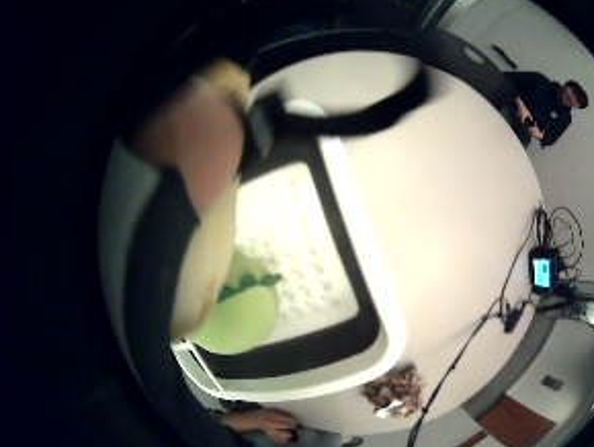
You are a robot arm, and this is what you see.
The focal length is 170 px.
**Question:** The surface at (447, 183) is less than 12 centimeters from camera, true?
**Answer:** Nope

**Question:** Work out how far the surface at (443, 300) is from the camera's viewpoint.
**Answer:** 19.5 centimeters

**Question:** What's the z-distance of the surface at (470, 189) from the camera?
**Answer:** 18.5 centimeters

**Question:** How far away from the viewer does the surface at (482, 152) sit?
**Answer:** 17.3 centimeters

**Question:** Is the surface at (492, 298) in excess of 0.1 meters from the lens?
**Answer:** Yep

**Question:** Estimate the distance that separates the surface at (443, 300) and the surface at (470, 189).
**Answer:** 22.3 centimeters

